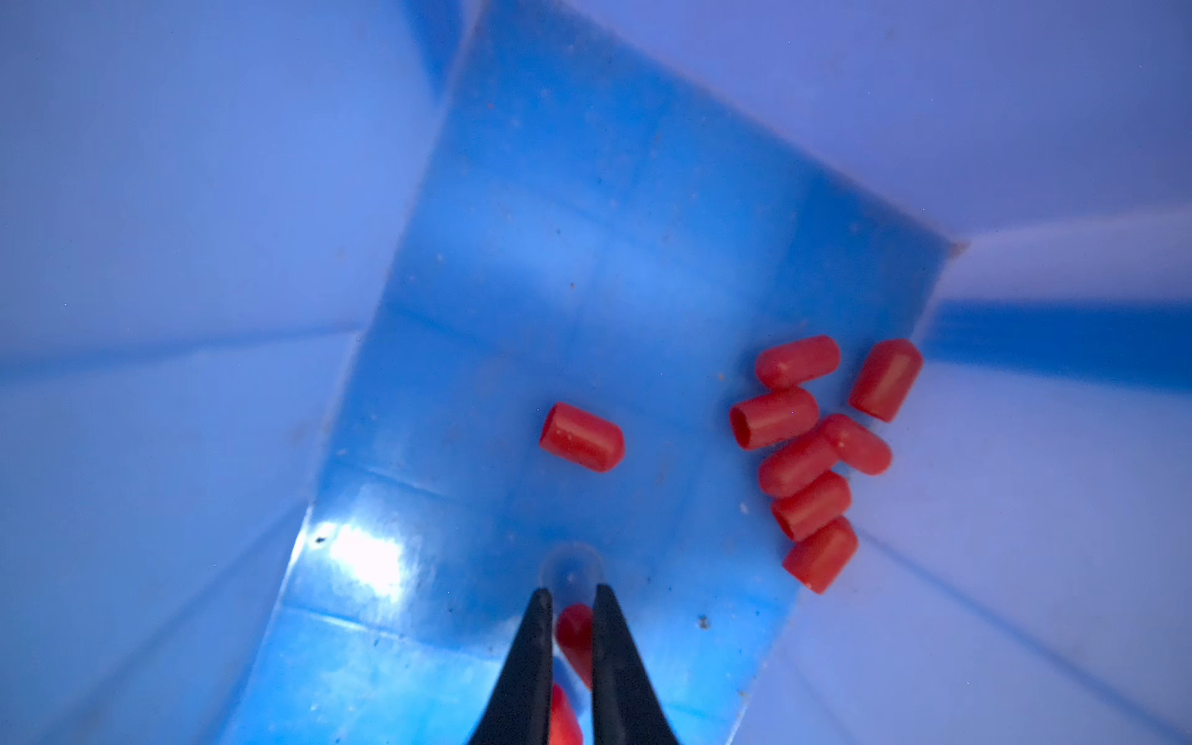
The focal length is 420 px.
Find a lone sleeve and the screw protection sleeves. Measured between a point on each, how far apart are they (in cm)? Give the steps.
Lone sleeve: at (582, 437), depth ~ 9.5 cm
Screw protection sleeves: at (806, 452), depth ~ 10.3 cm
Gap across the image ~ 5.6 cm
Depth gap = 10.3 - 9.5 = 0.8 cm
Straight-line distance = sqrt(gap across the image**2 + depth gap**2) = sqrt(5.6**2 + 0.8**2) = 5.7 cm
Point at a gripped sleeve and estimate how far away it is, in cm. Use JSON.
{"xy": [577, 636], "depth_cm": 10.0}
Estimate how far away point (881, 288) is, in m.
0.106
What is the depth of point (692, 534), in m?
0.109
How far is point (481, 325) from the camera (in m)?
0.094
